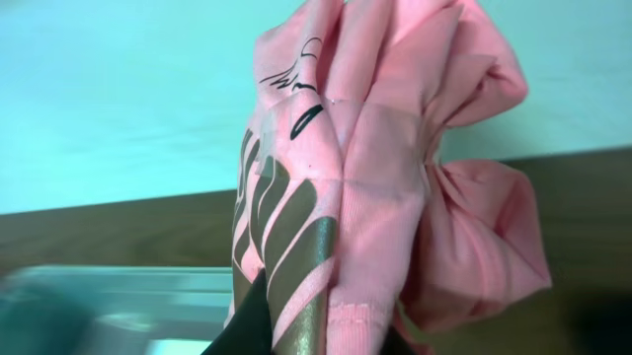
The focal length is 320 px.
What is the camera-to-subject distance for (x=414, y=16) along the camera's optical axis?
106mm

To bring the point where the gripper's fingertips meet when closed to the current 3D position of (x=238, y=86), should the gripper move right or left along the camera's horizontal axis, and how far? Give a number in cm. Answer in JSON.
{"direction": "left", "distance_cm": 9.0}

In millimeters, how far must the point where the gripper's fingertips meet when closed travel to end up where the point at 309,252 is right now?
30

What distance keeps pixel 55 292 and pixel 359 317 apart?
49.1 centimetres

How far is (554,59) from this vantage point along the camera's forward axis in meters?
0.349

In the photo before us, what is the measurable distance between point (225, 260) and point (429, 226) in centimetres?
41.3

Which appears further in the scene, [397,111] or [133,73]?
[133,73]

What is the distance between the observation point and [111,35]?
1.130 feet

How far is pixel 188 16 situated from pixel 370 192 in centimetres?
33.1

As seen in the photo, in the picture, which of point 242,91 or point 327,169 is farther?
point 242,91

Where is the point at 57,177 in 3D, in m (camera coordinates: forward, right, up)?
(0.546, -0.440, -0.003)

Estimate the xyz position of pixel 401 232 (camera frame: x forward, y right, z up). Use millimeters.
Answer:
(78, 22, -14)

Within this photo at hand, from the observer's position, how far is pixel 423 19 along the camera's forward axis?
106mm

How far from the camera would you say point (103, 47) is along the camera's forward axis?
35.6 centimetres

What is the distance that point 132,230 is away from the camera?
21.77 inches

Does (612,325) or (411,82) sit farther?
(612,325)

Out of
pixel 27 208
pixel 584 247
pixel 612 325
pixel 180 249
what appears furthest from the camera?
pixel 27 208

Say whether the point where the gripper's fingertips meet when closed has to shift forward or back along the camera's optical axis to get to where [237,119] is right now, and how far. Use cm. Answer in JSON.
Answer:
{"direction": "forward", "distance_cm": 33.0}

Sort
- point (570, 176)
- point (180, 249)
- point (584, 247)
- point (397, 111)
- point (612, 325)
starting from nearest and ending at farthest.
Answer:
1. point (397, 111)
2. point (612, 325)
3. point (584, 247)
4. point (570, 176)
5. point (180, 249)

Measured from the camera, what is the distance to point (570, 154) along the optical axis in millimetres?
440

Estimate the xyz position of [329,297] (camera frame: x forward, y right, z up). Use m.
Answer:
(0.066, 0.003, -0.025)

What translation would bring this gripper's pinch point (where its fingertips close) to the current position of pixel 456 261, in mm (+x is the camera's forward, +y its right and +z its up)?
(11, 48, 6)

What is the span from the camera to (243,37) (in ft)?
1.117

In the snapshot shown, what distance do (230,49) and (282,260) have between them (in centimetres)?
33.0

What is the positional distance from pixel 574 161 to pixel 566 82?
12.4 cm

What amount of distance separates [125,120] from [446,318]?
46.5cm

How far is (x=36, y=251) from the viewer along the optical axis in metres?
0.578
